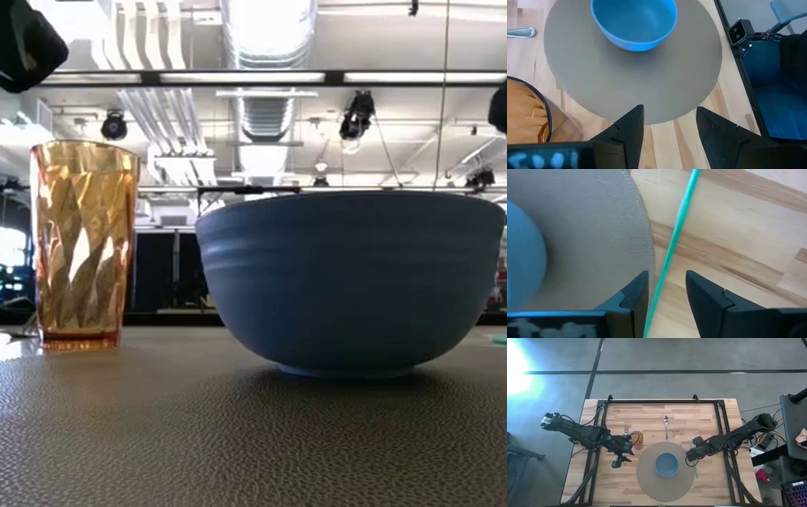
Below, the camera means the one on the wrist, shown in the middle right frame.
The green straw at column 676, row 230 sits 2.7in from the gripper's fingertips.
